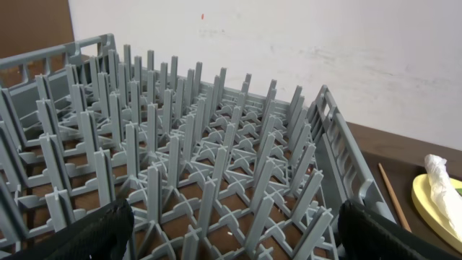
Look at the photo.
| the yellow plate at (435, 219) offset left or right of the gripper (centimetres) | right 28.5 |
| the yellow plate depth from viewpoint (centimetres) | 32.6 |
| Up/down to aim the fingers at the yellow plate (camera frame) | down |
